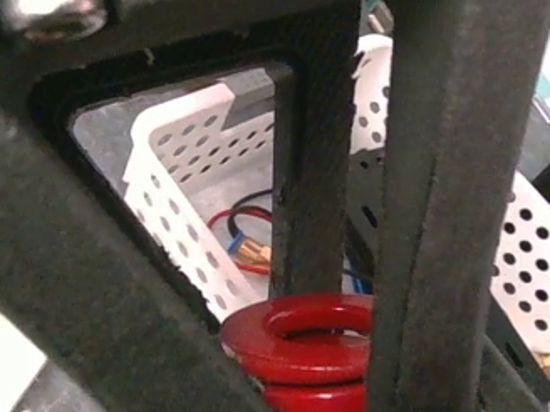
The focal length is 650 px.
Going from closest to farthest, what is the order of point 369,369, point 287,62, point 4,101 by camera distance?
point 4,101
point 369,369
point 287,62

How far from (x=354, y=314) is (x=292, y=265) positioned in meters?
0.02

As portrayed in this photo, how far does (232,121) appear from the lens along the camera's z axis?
0.36 meters

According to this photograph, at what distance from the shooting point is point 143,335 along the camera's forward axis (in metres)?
0.05

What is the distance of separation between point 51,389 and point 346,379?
0.27 metres

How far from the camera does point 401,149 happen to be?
59 millimetres

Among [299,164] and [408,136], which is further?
[299,164]

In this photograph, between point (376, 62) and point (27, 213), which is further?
point (376, 62)

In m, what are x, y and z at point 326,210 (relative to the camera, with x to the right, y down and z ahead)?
(0.008, 0.001, 0.109)

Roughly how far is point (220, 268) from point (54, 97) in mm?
191

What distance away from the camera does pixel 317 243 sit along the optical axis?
11.0 cm

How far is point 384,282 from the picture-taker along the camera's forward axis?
6.3cm

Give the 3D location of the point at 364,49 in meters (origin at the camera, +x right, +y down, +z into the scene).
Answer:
(0.055, -0.097, 0.402)

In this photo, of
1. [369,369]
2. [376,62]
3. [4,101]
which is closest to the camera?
[4,101]

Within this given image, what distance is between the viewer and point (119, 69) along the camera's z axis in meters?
0.10

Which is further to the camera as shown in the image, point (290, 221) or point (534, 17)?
point (290, 221)

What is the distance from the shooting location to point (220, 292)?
0.29m

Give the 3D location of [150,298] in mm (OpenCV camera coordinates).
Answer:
(-10, 7, 52)

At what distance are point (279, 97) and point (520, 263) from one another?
1.142 feet

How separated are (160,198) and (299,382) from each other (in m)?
0.23

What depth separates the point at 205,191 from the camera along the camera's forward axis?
399 mm

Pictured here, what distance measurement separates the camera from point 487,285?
0.203ft
